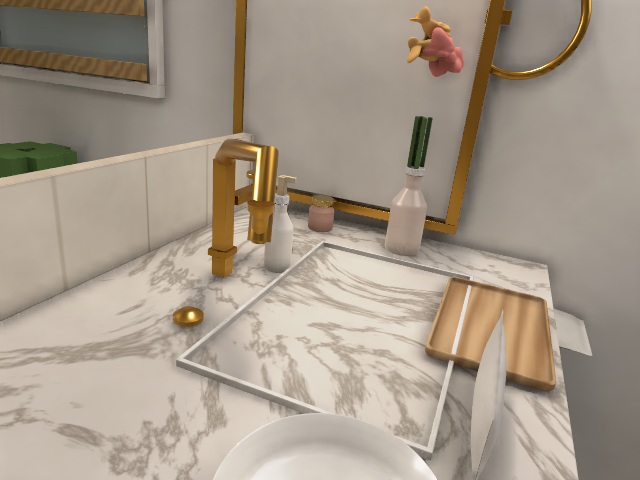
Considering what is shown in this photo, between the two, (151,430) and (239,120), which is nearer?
(151,430)

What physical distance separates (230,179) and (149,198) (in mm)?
233

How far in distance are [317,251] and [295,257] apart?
0.235ft

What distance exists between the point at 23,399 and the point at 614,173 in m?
1.238

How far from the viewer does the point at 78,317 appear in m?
0.783

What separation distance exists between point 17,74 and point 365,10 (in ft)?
4.309

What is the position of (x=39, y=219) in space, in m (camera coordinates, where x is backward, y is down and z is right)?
(-0.774, -0.034, -0.469)

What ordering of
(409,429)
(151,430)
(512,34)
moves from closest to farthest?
1. (151,430)
2. (409,429)
3. (512,34)

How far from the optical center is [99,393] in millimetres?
620

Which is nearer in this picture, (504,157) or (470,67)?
(470,67)

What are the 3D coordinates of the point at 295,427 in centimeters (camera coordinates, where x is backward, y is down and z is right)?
(-53.6, 21.7, -2.8)

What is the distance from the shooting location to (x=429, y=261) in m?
1.159

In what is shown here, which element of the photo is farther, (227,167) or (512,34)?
(512,34)

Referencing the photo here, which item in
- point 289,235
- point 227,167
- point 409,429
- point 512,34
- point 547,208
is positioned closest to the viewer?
point 409,429

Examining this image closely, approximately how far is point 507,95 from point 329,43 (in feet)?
1.530

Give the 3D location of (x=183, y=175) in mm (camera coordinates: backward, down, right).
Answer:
(-1104, -154, -325)

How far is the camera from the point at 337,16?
1177mm

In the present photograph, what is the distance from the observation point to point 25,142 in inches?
65.27

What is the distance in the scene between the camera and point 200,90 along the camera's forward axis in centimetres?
144.6

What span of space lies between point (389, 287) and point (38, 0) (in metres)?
1.463

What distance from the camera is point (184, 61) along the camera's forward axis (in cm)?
143.6

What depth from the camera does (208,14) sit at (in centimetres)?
135.9

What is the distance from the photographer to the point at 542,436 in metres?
0.623
